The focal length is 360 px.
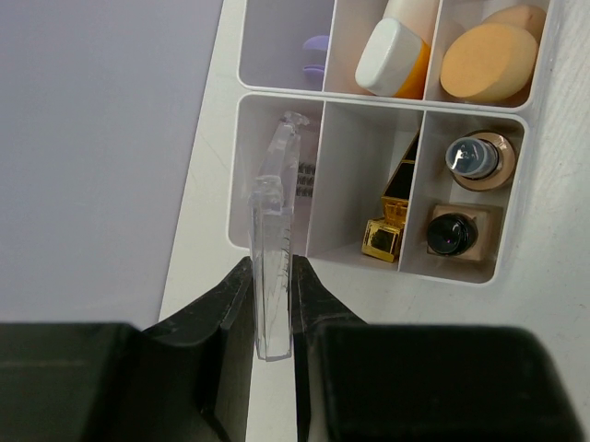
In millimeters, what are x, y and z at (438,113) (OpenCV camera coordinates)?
(81, -60, 195)

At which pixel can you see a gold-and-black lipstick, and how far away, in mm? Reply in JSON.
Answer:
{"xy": [389, 212], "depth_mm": 236}

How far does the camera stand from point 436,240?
188 millimetres

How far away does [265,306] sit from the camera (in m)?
0.12

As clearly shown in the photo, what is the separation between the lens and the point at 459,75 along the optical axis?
19.4cm

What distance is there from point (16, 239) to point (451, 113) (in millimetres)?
378

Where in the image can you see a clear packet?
(275,230)

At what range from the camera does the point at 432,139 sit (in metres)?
0.21

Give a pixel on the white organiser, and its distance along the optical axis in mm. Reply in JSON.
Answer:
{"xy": [236, 175], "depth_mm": 226}

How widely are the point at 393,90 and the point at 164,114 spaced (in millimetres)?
291

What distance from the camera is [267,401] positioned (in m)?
0.40

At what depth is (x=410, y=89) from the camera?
0.20 m

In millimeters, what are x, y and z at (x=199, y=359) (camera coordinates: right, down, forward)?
(-13, 19, 51)

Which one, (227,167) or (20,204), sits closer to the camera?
(20,204)

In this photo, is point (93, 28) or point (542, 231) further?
point (93, 28)

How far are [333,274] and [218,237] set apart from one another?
15.9 centimetres

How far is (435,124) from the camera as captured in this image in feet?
0.67

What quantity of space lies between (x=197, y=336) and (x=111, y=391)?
0.120 ft

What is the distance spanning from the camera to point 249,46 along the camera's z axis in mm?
213

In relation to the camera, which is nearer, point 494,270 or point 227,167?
point 494,270
